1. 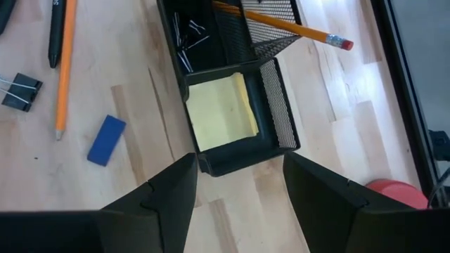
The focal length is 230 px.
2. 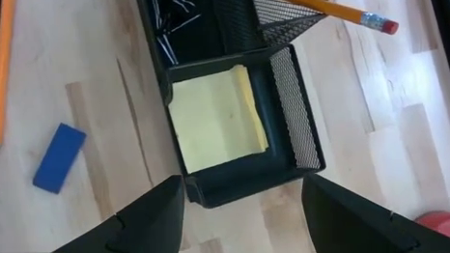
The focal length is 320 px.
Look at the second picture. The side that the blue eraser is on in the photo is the left.
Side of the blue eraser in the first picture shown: left.
